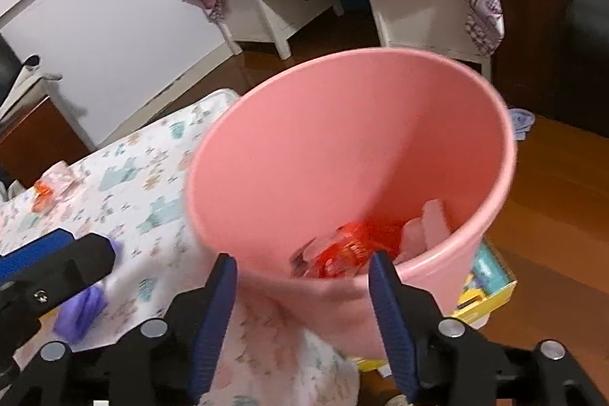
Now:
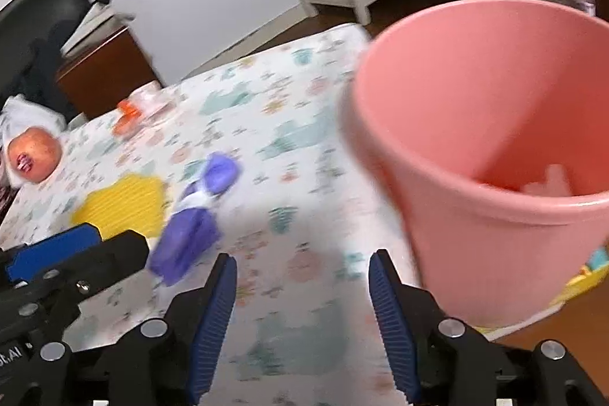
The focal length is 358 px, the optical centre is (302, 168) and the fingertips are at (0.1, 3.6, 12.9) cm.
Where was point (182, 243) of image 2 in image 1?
[76, 313]
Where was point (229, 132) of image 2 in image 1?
[118, 208]
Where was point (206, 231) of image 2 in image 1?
[95, 301]
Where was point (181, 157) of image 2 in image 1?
[84, 232]
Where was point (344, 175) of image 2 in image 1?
[188, 251]
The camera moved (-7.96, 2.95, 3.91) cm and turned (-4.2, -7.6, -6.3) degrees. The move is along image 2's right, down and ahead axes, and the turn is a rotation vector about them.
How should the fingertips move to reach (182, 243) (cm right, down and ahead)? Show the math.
Match in image 1: (76, 313)
Lens distortion: too large to triangulate
Estimated depth ≈ 20.7 cm
Right of the camera ≈ -7.3 cm
Down from the camera ≈ 4.6 cm
From the fingertips = (right, down, depth) − fingertips = (-7.3, 4.6, 20.7) − (0.1, 3.6, 12.9) = (-7.4, 1.0, 7.8) cm
Between the fingers? no
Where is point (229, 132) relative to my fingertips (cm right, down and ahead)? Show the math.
Match in image 1: (118, 208)
Lens distortion: too large to triangulate
Estimated depth ≈ 31.3 cm
Right of the camera = (x − centre x) × depth ÷ focal length = (229 − 302) × 31.3 ÷ 358 = -6.4 cm
Down from the camera = (y − centre y) × depth ÷ focal length = (132 − 168) × 31.3 ÷ 358 = -3.1 cm
From the fingertips = (right, down, depth) − fingertips = (-6.4, -3.1, 31.3) − (0.1, 3.6, 12.9) = (-6.5, -6.7, 18.4) cm
Between the fingers? no
